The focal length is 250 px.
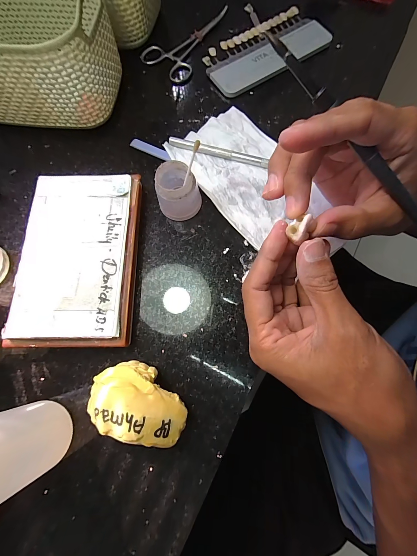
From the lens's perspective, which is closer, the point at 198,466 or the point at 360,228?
the point at 360,228

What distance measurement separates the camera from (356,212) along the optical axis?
0.462 feet

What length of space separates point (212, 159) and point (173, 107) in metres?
0.083

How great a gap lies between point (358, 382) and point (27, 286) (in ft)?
0.789

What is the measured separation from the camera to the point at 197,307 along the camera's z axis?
212mm

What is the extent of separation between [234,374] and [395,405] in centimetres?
10.6

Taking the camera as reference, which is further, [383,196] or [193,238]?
[193,238]

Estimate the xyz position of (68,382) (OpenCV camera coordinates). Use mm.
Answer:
(-112, 83, 202)

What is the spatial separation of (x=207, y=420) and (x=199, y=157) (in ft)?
0.788

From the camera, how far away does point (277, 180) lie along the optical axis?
0.480 feet

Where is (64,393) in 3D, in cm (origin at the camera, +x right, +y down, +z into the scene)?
(-11.3, 9.1, 19.9)

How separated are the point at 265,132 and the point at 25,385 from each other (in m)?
0.320

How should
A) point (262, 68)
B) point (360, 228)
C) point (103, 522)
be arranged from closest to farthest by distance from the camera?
1. point (360, 228)
2. point (103, 522)
3. point (262, 68)

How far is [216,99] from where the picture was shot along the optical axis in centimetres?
27.4

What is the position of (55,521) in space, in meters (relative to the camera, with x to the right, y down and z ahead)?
(-0.106, 0.169, 0.176)

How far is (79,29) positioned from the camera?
194 mm

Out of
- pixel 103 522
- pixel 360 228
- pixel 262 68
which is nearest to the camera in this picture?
pixel 360 228

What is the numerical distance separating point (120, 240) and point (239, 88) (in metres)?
0.214

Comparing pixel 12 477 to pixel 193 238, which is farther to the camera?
pixel 193 238

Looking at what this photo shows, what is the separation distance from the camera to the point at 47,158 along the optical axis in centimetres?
26.5

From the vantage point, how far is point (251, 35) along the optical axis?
0.933 feet

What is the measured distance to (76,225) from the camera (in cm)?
21.5

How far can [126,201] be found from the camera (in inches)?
8.67
